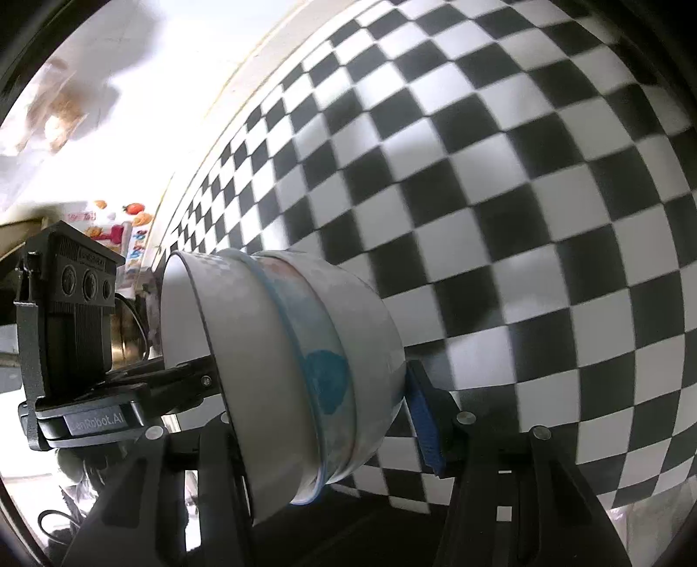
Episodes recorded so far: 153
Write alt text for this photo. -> A black robotic gripper holds white bowls above a black-and-white checkered surface.
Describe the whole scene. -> A wide-angle view shows a black gripper holding what look like nested bowls, white with some light blue. Beneath them is a black-and-white checkered surface. A pale surface and some colourful packaging are visible to the left.
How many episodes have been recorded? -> So far, 153 episodes have been recorded.
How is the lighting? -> Bright at upper left, darker near the bottom
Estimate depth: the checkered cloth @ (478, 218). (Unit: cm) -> Roughly 15.3 cm.
